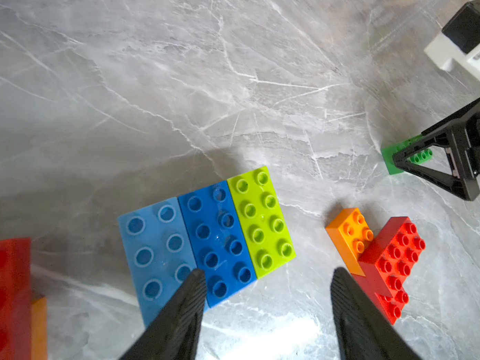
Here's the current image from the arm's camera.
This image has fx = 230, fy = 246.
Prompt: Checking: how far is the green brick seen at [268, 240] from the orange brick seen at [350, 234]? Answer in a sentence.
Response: The distance of the green brick seen at [268, 240] from the orange brick seen at [350, 234] is about 0.095 m.

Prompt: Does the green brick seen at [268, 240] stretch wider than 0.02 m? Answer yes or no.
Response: Yes

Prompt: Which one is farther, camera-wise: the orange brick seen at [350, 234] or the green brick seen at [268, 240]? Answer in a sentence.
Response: Comparing the green brick seen at [268, 240] and the orange brick seen at [350, 234], the more distant object is the orange brick.

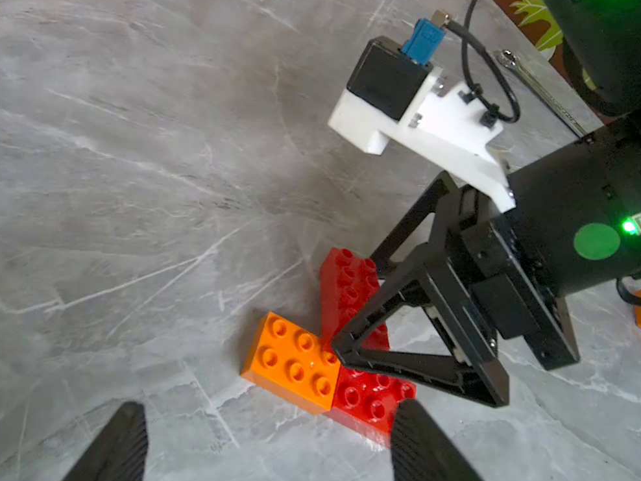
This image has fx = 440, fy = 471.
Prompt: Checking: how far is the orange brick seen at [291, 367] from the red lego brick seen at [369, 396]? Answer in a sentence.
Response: The distance of the orange brick seen at [291, 367] from the red lego brick seen at [369, 396] is about 0.049 m.

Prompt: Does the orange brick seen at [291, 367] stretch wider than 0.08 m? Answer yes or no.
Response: No

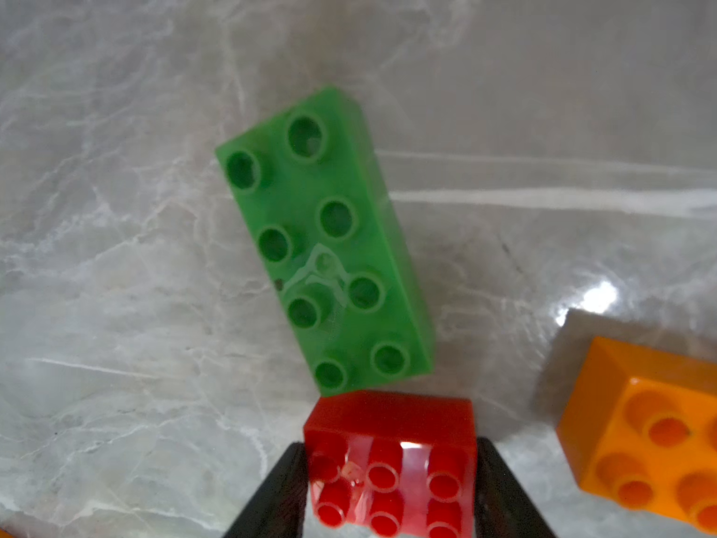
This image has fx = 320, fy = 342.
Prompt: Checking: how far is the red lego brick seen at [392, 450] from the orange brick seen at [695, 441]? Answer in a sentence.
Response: The distance of the red lego brick seen at [392, 450] from the orange brick seen at [695, 441] is about 0.070 m.

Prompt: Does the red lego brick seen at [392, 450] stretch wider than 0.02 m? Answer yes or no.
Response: Yes

